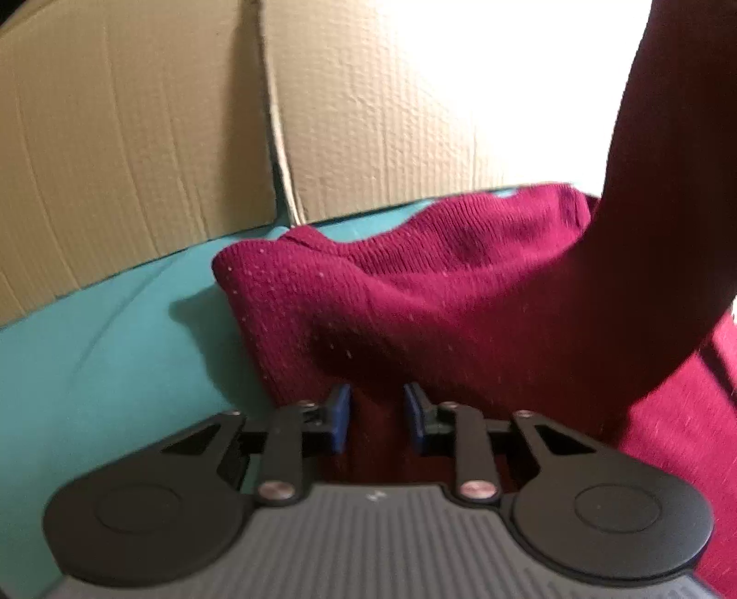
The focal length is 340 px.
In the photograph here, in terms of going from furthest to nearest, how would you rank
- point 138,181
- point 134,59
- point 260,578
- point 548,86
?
point 548,86 → point 138,181 → point 134,59 → point 260,578

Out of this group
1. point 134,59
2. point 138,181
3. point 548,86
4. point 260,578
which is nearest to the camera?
point 260,578

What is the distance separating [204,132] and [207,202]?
2.31 inches

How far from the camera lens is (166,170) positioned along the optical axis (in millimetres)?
217

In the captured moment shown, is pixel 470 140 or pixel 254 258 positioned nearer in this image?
pixel 254 258

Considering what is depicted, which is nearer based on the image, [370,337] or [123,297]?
[370,337]

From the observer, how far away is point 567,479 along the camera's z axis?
5.8cm

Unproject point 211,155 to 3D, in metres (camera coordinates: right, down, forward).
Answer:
(-0.129, -0.118, 0.227)

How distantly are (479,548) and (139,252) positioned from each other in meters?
0.307

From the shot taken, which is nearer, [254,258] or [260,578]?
[260,578]

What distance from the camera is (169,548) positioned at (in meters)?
0.038

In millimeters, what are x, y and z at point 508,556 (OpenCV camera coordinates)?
(22, 41, 41)

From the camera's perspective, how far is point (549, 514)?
49 mm

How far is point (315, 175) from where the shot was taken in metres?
0.266

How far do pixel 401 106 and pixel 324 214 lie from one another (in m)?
0.118

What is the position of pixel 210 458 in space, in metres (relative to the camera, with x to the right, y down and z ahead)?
(-0.038, 0.035, 0.066)

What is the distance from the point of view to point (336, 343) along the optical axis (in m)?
0.166

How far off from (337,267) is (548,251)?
0.164m

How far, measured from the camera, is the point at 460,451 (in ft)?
0.246

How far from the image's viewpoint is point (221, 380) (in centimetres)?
17.2

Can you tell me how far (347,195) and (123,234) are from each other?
20.1 cm

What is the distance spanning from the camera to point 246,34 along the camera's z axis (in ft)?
0.590

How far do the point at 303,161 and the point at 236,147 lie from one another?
5.6cm
